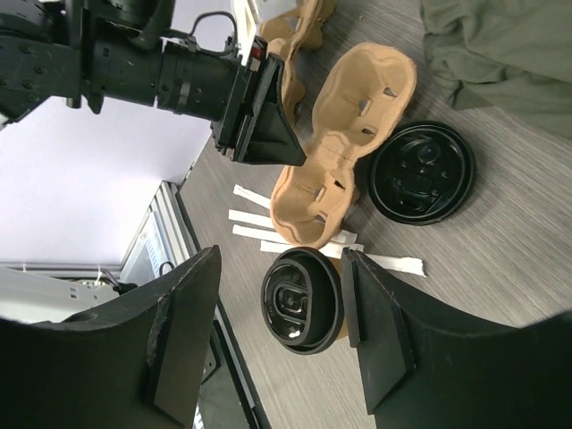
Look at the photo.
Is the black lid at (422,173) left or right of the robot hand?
right
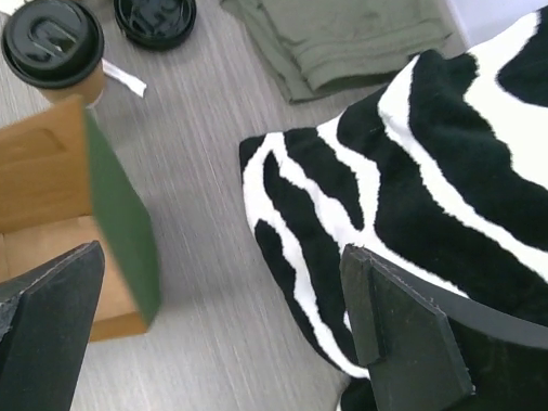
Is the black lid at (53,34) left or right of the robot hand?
left
